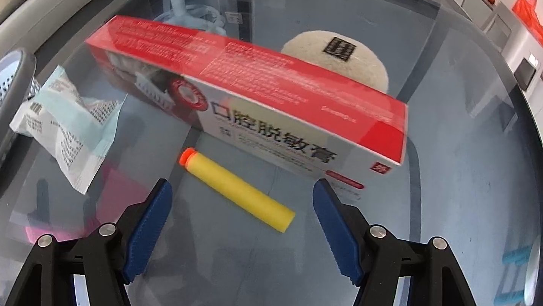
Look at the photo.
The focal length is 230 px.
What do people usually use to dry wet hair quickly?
A hair dryer
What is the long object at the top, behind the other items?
It is a red and white box with Chinese writing on it.
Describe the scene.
A gripper with two dark fingers reaches over a glossy, see-through surface. Several small items lie on it, including a printed packet, a long box, a round beige item with a dark label and a yellow tube-shaped piece with an orange tip.
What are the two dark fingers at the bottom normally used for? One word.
Gripping
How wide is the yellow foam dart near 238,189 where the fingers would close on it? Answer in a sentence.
The yellow foam dart near 238,189 has a width of 0.5 inches.
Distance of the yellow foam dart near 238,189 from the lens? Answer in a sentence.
The photo places the yellow foam dart near 238,189 at a depth of 4.5 inches.
